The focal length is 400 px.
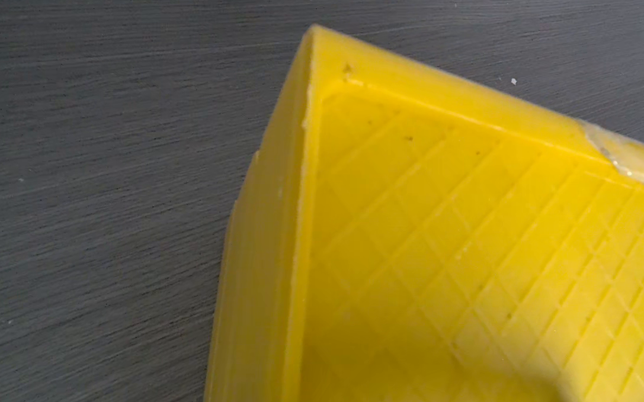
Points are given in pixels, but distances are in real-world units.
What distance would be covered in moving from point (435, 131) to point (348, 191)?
27mm

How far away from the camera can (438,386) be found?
0.267ft

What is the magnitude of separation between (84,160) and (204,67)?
9.7 centimetres

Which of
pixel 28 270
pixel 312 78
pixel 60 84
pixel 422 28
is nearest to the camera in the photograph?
pixel 312 78

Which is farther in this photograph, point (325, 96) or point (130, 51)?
point (130, 51)

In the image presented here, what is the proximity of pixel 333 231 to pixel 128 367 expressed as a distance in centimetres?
22.3

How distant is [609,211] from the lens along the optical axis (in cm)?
10.3

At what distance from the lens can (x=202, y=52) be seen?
0.316m

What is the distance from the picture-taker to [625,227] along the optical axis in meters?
0.103

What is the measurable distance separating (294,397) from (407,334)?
0.026 metres

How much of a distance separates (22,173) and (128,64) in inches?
3.48

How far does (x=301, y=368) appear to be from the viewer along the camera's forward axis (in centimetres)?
7.8

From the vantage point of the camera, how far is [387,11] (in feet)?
1.224

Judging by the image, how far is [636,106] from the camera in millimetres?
462

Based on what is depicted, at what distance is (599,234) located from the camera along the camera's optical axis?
0.330 feet

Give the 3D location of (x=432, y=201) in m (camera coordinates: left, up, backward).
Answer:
(-0.027, 0.000, -0.093)

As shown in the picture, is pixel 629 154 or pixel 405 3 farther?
pixel 405 3

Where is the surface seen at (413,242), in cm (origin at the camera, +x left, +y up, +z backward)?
(-2.2, -0.9, -8.9)

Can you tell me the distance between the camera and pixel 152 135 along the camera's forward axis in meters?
0.293

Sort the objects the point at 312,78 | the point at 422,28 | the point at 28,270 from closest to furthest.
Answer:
1. the point at 312,78
2. the point at 28,270
3. the point at 422,28

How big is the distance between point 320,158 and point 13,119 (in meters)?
0.259

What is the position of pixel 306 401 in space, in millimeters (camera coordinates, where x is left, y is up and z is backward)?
(2, -36, -77)

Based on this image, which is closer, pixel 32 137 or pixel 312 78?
pixel 312 78
